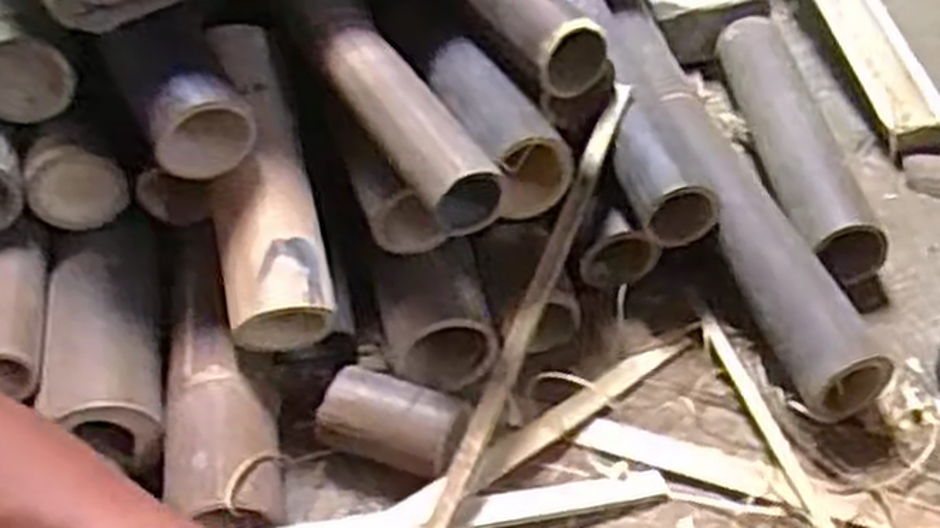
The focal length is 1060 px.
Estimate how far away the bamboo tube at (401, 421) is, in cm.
73.6
